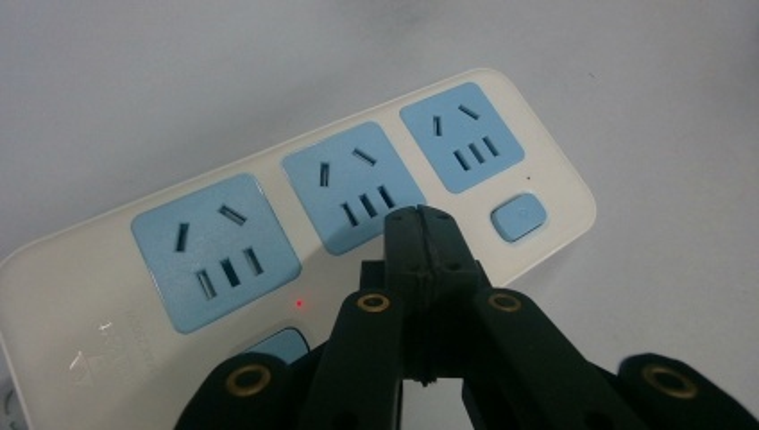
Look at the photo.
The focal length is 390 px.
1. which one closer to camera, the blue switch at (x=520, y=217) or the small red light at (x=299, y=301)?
the small red light
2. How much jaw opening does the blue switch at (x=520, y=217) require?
0.011 metres
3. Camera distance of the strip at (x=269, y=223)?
0.107 metres
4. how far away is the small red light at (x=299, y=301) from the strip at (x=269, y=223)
0.023 metres
